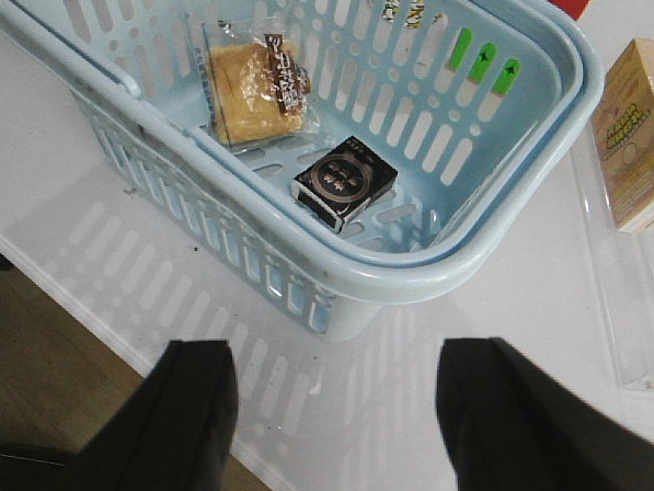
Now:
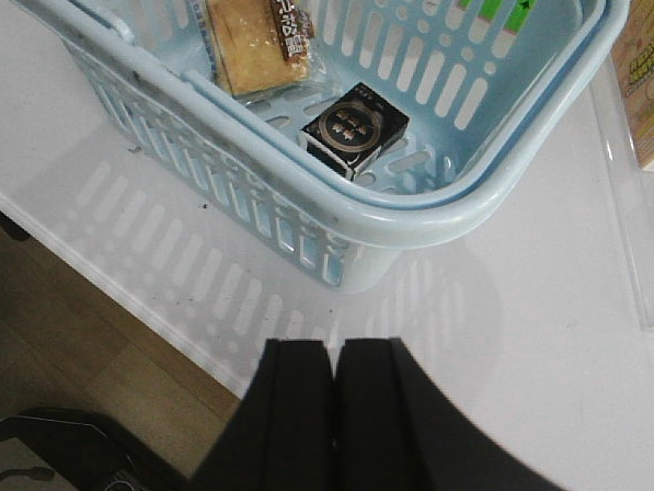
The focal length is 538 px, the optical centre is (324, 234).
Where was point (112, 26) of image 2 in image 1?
[120, 81]
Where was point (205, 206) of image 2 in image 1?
[196, 249]
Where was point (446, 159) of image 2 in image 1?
[432, 212]
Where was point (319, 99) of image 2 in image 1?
[312, 149]
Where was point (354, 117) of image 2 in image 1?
[345, 169]
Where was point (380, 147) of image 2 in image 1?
[369, 198]
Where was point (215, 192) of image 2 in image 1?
[207, 236]
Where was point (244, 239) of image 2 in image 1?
[233, 283]
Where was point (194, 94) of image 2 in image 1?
[195, 149]
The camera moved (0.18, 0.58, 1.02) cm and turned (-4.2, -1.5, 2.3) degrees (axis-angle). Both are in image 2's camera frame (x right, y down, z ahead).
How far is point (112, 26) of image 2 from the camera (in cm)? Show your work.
Match in image 1: (120, 81)
Lens distortion: small
With the camera's turn undone = (120, 81) rotated by (4.2, 1.5, -2.3) degrees = (125, 47)
Disparity in y = 47 − 26 = 21 px
Pixels from centre = 47 − 234 = -187 px
Depth = (focal length × move down − pixels from centre × move ahead) / disparity = (538 × 0.58 − (-187) × 1.02) / 21 = (312.04 − (-190.74)) / 21 = 502.78 / 21 = 23.9 cm
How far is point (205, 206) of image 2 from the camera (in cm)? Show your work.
Match in image 1: (196, 249)
Lens distortion: small
With the camera's turn undone = (196, 249) rotated by (4.2, 1.5, -2.3) degrees = (211, 214)
Disparity in y = 214 − 206 = 8 px, too small to triangulate
Estimated depth ≈ 41.7 cm
